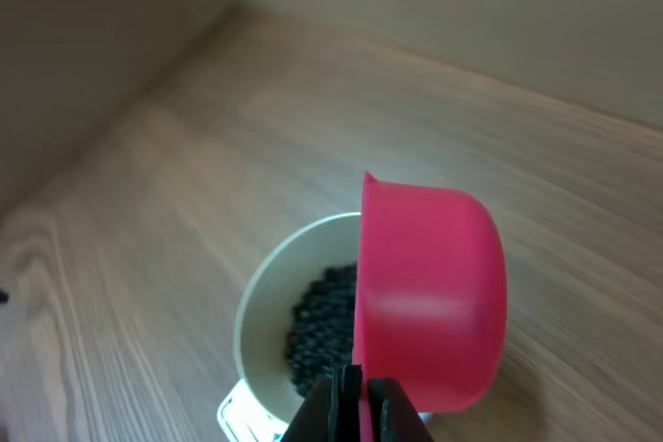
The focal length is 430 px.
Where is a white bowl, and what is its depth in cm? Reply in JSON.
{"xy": [320, 247], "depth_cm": 37.7}
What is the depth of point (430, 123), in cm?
51.2
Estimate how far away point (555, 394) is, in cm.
32.5
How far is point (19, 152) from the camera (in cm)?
79.3
